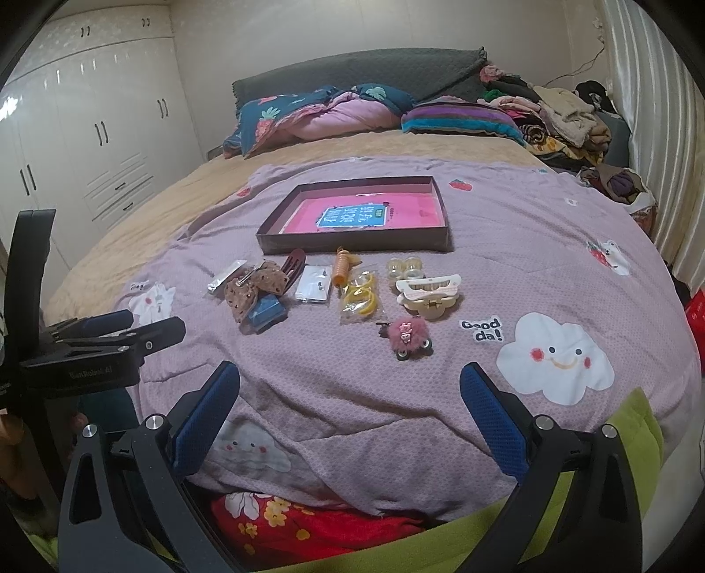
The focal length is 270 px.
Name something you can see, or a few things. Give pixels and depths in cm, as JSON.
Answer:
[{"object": "fluffy pink clip", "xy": [408, 334], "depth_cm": 24.9}]

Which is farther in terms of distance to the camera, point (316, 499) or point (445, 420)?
point (316, 499)

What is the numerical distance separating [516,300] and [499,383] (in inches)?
4.49

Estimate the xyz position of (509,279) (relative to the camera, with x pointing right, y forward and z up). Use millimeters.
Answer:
(205, 307, 14)

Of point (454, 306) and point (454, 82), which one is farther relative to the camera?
point (454, 82)

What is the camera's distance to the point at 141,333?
0.414 ft

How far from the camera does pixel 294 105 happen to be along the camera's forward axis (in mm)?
1205

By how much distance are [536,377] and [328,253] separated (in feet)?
1.078

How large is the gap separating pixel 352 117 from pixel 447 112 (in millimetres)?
500

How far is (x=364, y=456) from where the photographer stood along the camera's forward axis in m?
0.217

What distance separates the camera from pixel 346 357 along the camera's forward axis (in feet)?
0.861

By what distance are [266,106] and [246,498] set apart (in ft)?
5.484

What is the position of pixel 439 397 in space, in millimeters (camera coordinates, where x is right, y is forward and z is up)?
(80, 221, -97)

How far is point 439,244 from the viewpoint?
0.379 m

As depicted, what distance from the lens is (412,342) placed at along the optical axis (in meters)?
0.249

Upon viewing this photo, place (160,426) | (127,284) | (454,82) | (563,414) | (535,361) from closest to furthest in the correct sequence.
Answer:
(160,426)
(563,414)
(535,361)
(127,284)
(454,82)

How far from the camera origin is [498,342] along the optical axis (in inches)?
9.62

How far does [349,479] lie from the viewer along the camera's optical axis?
21.5 cm
